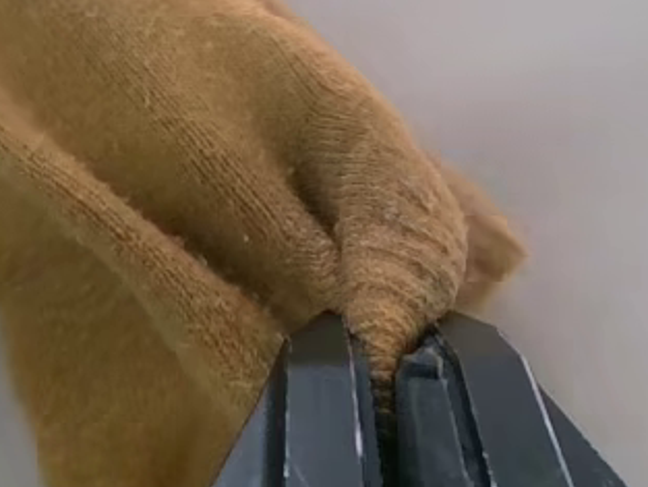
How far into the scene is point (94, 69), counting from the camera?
approximately 11.4cm
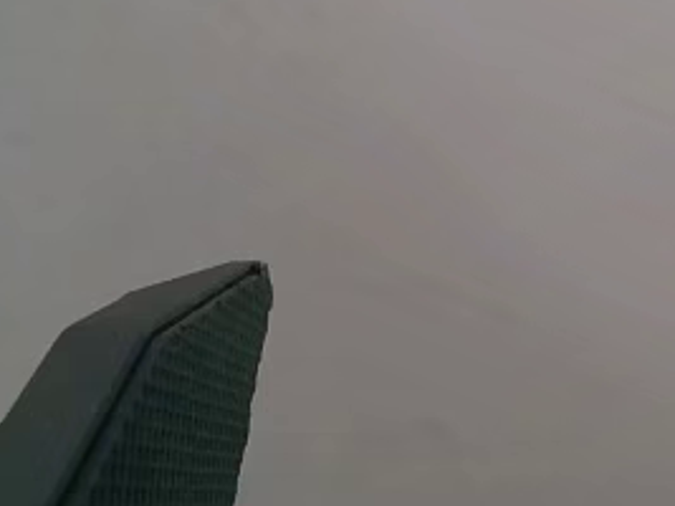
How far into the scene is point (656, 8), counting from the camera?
approximately 20.8cm
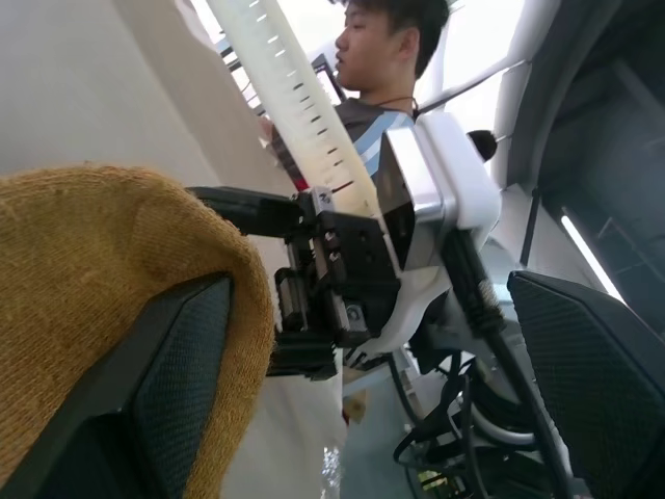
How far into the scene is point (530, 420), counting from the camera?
approximately 12.5cm
